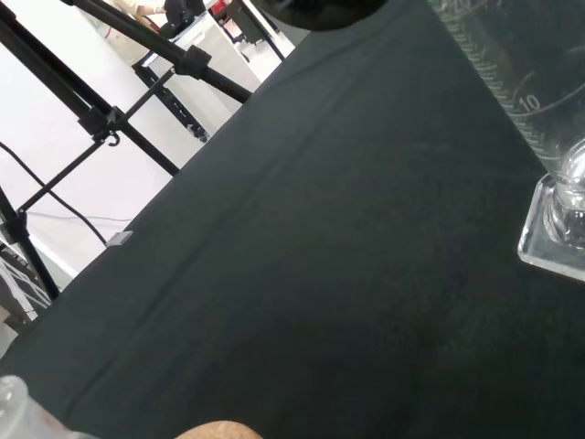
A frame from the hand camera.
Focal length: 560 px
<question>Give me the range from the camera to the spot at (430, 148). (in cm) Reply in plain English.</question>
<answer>Relative to the camera, the spot at (430, 148) sits at a depth of 29.4 cm.</answer>
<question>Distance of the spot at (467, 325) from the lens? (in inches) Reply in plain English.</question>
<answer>From the lens, the spot at (467, 325) is about 7.3 in away.</answer>
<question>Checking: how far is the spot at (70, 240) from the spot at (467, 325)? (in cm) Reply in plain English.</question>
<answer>Taking depth into account, the spot at (70, 240) and the spot at (467, 325) are 215.6 cm apart.</answer>
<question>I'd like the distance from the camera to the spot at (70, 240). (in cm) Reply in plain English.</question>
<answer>The range from the camera to the spot at (70, 240) is 213.9 cm.</answer>
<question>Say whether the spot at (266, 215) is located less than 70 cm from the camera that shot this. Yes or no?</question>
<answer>Yes</answer>
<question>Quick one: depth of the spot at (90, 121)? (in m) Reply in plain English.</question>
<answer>The spot at (90, 121) sits 0.810 m from the camera.</answer>
